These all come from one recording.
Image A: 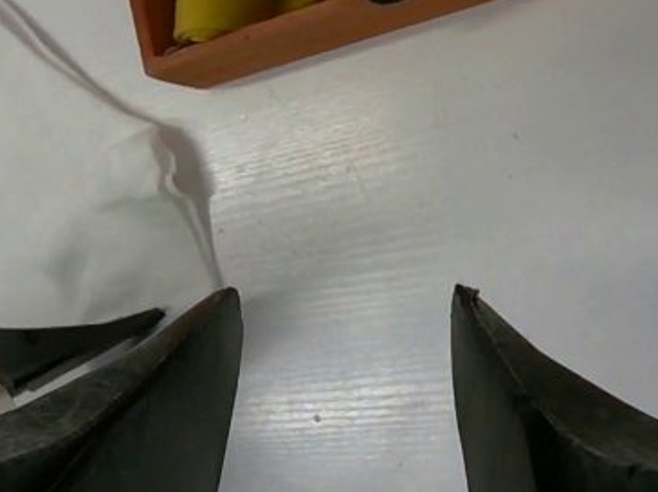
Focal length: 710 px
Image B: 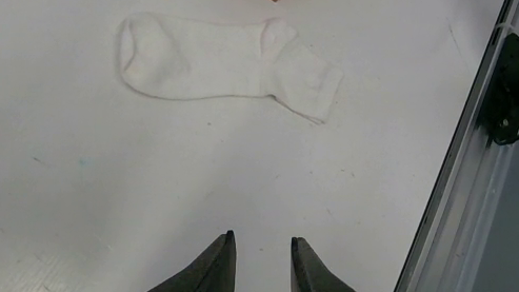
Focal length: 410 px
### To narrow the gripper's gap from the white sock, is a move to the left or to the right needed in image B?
left

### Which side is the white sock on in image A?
left

